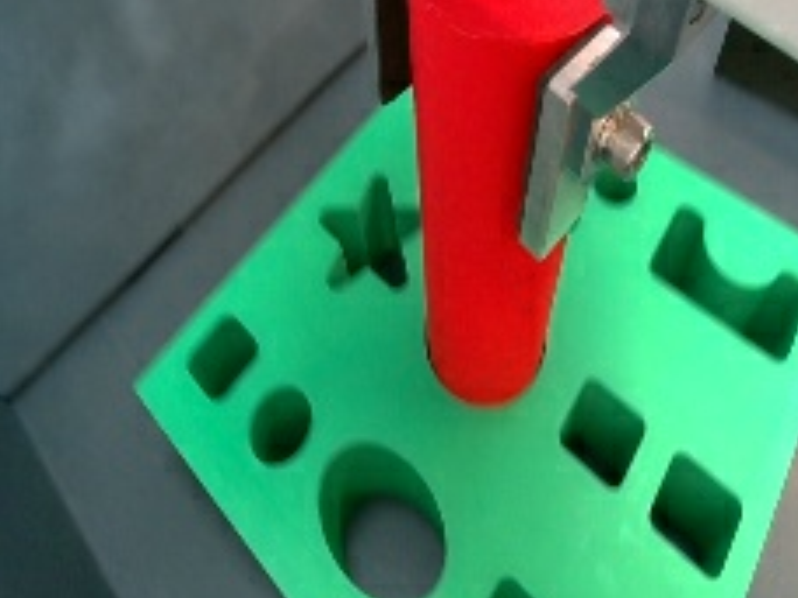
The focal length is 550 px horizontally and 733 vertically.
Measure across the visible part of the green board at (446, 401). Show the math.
True span: about 24.7 cm
Opposite edges: (195, 318), (773, 510)
Span in the image = sqrt((773 - 195)^2 + (510 - 318)^2) = 609 px
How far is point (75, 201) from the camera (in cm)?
31.0
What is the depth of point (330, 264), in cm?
26.3
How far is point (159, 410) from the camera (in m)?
0.235
